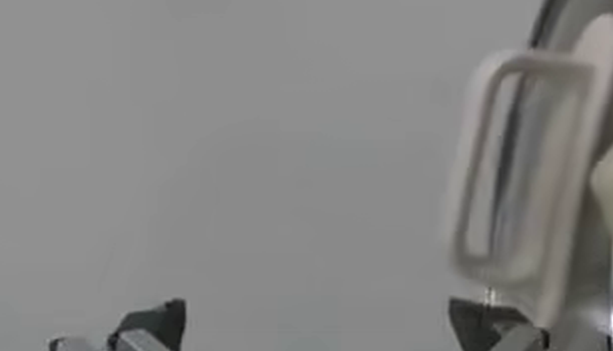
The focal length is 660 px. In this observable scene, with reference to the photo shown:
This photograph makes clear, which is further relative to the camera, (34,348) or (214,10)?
(34,348)

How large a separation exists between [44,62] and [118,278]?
0.659ft

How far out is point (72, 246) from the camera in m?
0.583

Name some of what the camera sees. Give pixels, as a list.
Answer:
- handle (528,162)

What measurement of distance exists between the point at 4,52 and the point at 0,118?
5.8cm

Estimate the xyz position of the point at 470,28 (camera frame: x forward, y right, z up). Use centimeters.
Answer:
(55.3, 13.7, 12.4)

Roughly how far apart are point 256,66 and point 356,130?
10.2cm

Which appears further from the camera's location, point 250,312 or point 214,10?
point 250,312

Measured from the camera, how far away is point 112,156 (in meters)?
0.571

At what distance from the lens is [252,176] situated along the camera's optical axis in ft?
1.882

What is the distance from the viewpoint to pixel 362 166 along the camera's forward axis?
572 mm

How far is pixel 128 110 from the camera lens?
1.855 feet

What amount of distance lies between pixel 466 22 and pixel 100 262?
15.01 inches

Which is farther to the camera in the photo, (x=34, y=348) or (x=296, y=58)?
(x=34, y=348)

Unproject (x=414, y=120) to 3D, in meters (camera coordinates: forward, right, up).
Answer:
(0.566, 0.092, 0.047)

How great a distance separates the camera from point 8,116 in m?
0.566

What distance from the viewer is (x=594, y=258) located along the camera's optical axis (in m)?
0.361

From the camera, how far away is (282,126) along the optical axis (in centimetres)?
56.7
